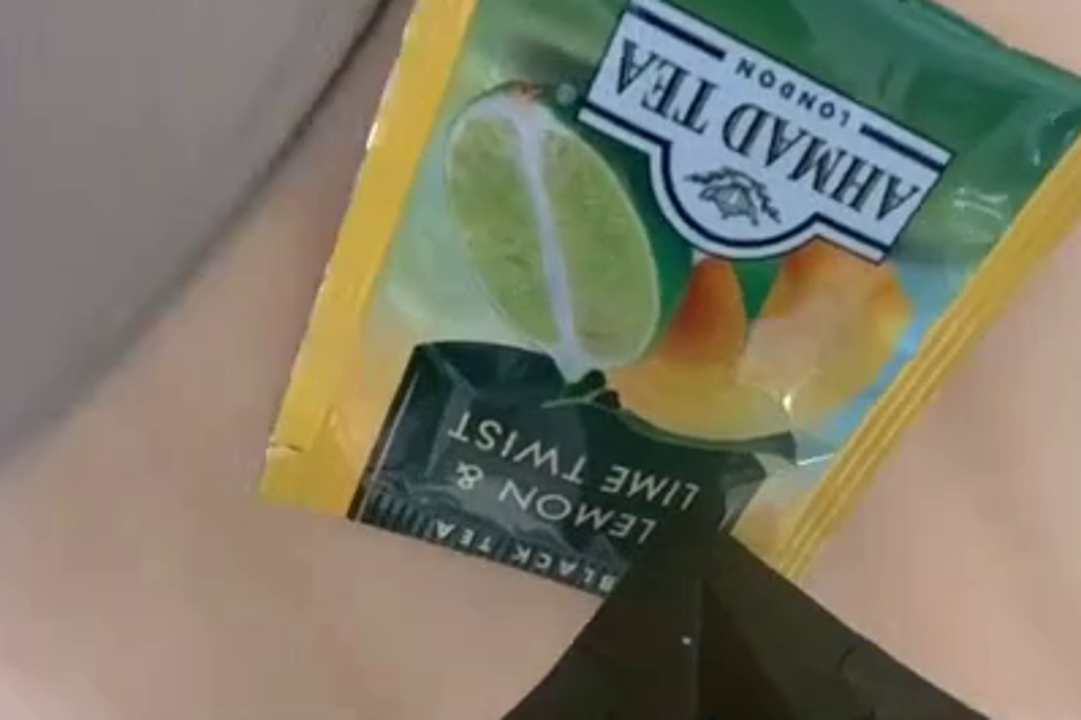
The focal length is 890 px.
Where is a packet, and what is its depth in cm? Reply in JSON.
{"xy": [729, 175], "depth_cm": 7.5}
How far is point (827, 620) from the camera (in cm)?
8.0
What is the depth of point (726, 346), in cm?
8.3
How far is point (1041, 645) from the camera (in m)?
0.106
